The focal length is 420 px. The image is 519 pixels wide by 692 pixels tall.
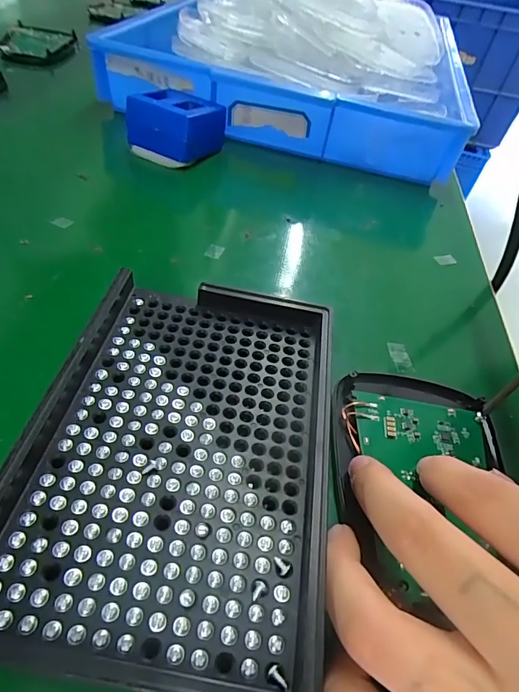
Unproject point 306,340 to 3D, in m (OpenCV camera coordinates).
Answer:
(0.019, -0.002, 0.177)

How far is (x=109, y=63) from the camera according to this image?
0.325 metres

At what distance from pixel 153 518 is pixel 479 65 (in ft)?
5.695

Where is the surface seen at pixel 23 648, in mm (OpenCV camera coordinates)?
(-54, 70, 92)

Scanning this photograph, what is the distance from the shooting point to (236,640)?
0.326ft

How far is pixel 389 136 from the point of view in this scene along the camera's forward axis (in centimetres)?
31.7

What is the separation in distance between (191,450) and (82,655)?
0.196 feet

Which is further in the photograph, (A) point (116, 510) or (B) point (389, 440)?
(B) point (389, 440)

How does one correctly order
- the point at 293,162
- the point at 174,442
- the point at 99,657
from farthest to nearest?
the point at 293,162 > the point at 174,442 > the point at 99,657

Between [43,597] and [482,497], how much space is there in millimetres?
114

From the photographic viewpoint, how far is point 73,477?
12.3 cm

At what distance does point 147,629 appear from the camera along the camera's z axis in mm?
98

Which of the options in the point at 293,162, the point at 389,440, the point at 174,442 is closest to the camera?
the point at 174,442

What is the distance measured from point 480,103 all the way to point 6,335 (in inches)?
63.77

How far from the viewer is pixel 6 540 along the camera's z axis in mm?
107

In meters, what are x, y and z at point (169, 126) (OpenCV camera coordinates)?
(-0.058, -0.142, 0.284)

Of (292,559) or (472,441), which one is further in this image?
(472,441)

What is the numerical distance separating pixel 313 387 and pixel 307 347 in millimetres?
21

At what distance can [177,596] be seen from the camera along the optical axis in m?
0.104

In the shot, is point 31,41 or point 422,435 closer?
point 422,435

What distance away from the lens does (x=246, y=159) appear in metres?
0.341

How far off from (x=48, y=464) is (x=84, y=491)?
0.048ft

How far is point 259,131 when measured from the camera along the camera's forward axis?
1.098ft
